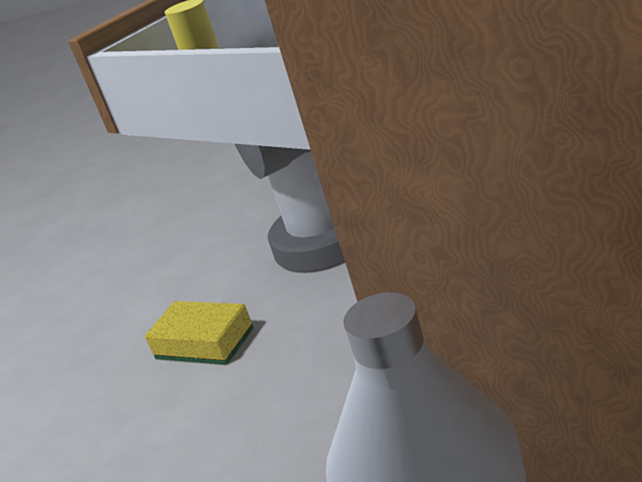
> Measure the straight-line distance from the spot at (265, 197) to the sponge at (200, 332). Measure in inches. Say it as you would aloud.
fourteen inches
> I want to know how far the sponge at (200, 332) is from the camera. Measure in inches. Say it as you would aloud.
thirty-four inches
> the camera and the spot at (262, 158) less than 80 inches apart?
yes
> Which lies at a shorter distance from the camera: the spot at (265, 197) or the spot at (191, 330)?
the spot at (191, 330)
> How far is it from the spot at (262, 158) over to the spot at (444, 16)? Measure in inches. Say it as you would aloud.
twenty-two inches
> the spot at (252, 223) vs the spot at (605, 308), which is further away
the spot at (252, 223)
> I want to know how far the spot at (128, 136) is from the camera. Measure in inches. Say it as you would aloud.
sixty-two inches
